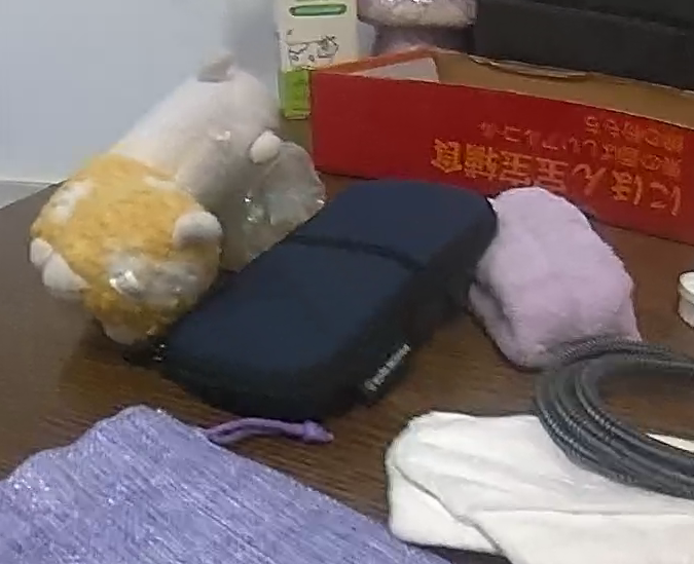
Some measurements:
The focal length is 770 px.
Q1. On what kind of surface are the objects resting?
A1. A dark brown wooden-looking table

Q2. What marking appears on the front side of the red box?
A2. Yellow-orange East Asian characters, upside down

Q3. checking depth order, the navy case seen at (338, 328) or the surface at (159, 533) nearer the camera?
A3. The surface at (159, 533)

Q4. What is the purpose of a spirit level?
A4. A spirit level is used to check whether a surface is perfectly horizontal or vertical.

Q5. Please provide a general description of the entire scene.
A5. Several soft and fabric items, including a plush toy, a dark zippered case and folded cloths, are spread across a table. A red box with printed characters stands towards the back, and a coiled grey cable rests at the right. A pale wall is visible in the background.

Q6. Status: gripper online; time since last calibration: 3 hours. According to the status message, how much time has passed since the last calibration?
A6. The last calibration took place 3 hours ago.

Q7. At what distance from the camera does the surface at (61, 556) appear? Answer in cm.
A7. Around 16.9 centimeters

